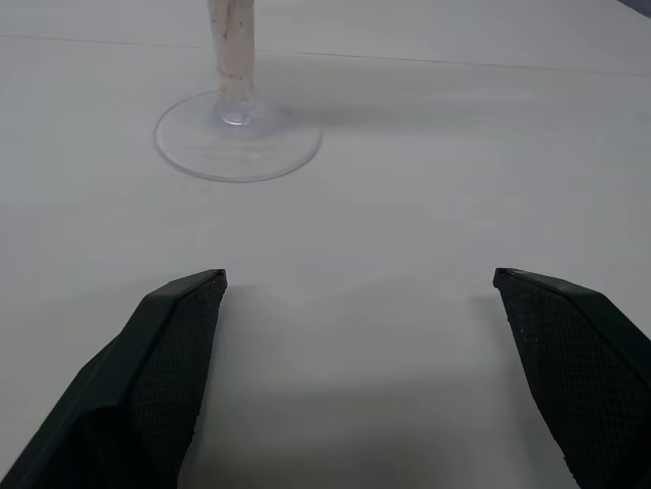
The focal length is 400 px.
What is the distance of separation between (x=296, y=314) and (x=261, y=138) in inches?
3.83

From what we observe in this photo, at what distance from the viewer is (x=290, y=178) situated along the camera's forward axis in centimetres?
16.7

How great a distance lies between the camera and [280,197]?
159 millimetres

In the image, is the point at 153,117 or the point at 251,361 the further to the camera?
the point at 153,117

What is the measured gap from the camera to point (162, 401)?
6.4 cm

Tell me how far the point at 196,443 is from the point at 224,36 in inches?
5.19

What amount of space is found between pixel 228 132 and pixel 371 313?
0.367 feet

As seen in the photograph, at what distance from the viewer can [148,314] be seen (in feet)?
0.227

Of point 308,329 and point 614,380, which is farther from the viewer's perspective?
point 308,329

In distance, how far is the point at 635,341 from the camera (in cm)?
6.3

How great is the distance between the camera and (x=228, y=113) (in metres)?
0.180

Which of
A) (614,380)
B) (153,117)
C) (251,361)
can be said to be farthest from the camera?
(153,117)

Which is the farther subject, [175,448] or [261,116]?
[261,116]

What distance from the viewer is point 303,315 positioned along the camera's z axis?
11.5 centimetres

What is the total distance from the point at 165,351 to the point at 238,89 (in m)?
0.133

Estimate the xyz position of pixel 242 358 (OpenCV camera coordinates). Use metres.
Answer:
(-0.019, 0.029, 0.104)

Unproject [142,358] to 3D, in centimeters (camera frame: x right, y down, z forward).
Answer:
(-2.6, 1.7, 6.0)

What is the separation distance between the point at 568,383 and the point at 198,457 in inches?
2.99

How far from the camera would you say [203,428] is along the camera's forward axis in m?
0.092

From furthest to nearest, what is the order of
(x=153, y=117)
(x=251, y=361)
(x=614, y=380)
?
(x=153, y=117) → (x=251, y=361) → (x=614, y=380)

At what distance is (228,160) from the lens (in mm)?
169

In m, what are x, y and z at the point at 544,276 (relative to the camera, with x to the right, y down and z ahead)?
(0.052, 0.007, 0.090)
